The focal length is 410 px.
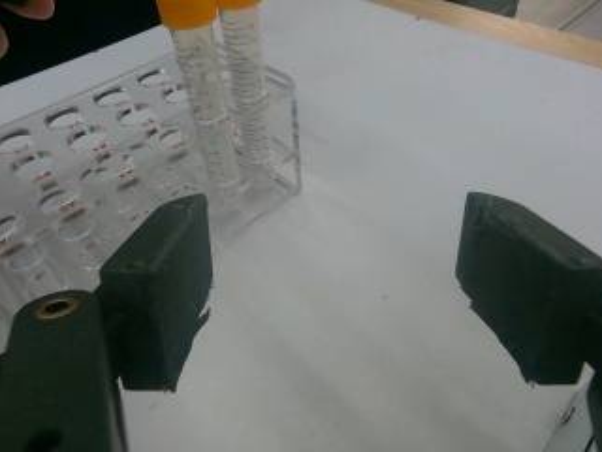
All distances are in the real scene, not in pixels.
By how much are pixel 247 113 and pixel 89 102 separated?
77mm

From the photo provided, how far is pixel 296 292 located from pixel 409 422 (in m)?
0.08

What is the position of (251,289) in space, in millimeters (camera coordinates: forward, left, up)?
(205, 25, -31)

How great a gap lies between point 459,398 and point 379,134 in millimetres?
179

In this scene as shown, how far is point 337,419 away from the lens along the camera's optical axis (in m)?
0.16

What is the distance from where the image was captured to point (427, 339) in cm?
18.1

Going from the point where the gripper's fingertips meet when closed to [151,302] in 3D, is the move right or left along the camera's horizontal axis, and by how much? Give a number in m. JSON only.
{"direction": "left", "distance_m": 0.036}

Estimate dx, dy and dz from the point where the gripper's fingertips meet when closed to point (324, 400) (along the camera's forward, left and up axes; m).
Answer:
(0.054, 0.001, -0.064)

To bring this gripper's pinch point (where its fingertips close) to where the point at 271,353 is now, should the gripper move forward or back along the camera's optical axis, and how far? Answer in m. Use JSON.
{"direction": "forward", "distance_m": 0.069}

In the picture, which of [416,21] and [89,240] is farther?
[416,21]

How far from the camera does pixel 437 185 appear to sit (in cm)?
24.7

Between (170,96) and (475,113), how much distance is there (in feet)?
0.69

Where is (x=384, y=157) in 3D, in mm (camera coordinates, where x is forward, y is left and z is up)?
(266, -55, 45)

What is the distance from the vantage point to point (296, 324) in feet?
0.62

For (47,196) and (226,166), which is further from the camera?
(226,166)

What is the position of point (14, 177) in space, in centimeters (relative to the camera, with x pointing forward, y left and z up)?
(16.5, 11.5, 1.9)

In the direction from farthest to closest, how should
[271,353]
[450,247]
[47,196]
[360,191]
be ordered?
[360,191], [450,247], [271,353], [47,196]

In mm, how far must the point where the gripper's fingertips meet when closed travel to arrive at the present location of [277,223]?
123

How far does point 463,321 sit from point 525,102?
198 millimetres

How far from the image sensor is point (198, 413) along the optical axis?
166 millimetres

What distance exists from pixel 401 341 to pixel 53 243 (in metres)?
0.15

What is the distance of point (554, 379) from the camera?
0.252 ft

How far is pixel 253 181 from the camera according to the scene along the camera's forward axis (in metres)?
0.23

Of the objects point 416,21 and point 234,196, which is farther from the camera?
point 416,21

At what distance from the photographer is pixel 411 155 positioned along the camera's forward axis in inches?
10.50

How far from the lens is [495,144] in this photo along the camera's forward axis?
270mm

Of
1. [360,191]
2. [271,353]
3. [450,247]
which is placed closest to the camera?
[271,353]
